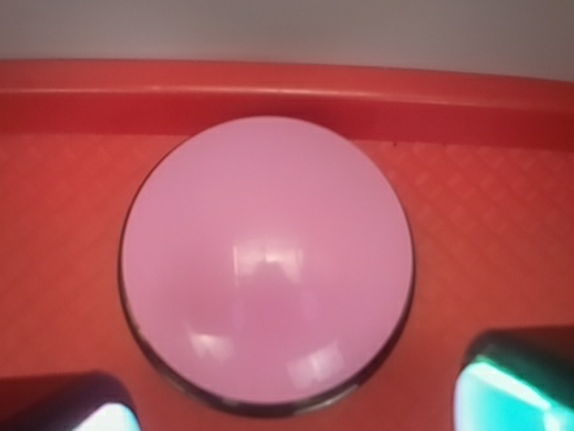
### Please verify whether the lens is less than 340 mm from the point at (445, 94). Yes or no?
yes

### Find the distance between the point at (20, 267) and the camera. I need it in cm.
13.5 cm

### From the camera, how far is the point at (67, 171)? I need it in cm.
14.2 cm

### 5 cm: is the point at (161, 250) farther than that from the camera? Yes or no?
yes

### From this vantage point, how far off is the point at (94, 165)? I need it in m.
0.143 m

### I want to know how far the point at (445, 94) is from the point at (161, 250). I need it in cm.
9.8 cm

